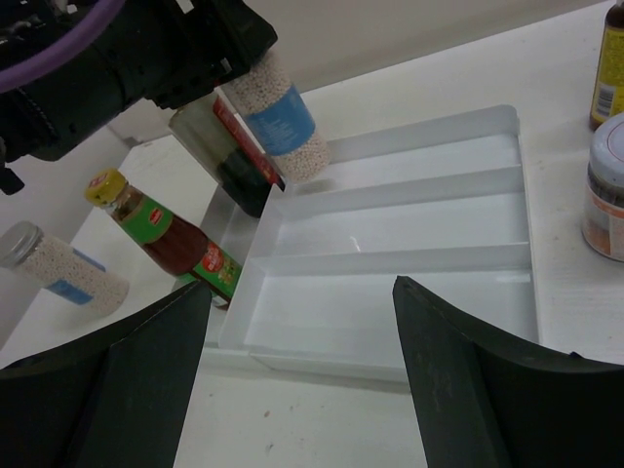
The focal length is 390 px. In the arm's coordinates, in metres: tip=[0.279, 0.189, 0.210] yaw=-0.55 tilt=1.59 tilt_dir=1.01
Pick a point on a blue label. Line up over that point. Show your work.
Blue label: pixel (283, 122)
Going straight down, the gripper lands at: (427, 418)
Offset right in the image ≈ -0.050 m
Offset up in the image ≈ 0.225 m
Image right, in the arm's axes = (cos(yaw), sin(yaw)) = (cos(-0.55), sin(-0.55)) = (0.853, -0.523)
Image up, in the arm's axes = (-sin(yaw), cos(yaw)) = (0.523, 0.853)
Move = offset right · image right + offset up · image up = -0.050 · (0.853, -0.523) + 0.225 · (0.523, 0.853) = (0.075, 0.218) m
Target = tip + move = (0.279, 0.189) + (0.075, 0.218) = (0.354, 0.407) m
Distance to move = √(0.075² + 0.218²) = 0.231 m
Already lined up (within 0.02 m)? 0.231 ≥ 0.02, so no
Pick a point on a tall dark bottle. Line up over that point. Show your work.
Tall dark bottle: pixel (229, 161)
Going straight down, the gripper lands at: (427, 418)
Offset right in the image ≈ -0.138 m
Offset up in the image ≈ 0.256 m
Image right, in the arm's axes = (cos(yaw), sin(yaw)) = (cos(-0.55), sin(-0.55)) = (0.853, -0.523)
Image up, in the arm's axes = (-sin(yaw), cos(yaw)) = (0.523, 0.853)
Move = offset right · image right + offset up · image up = -0.138 · (0.853, -0.523) + 0.256 · (0.523, 0.853) = (0.016, 0.291) m
Target = tip + move = (0.279, 0.189) + (0.016, 0.291) = (0.295, 0.480) m
Distance to move = √(0.016² + 0.291²) = 0.291 m
Already lined up (within 0.02 m)? 0.291 ≥ 0.02, so no
